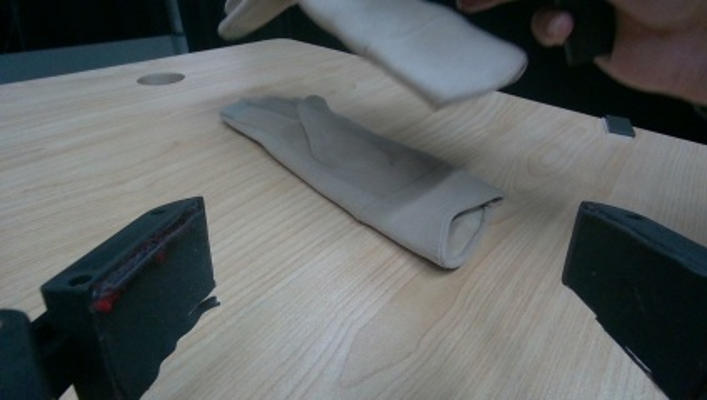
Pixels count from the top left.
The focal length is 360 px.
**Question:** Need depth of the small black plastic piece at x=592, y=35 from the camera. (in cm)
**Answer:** 17

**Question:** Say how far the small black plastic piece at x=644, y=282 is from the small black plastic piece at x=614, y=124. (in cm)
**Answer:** 33

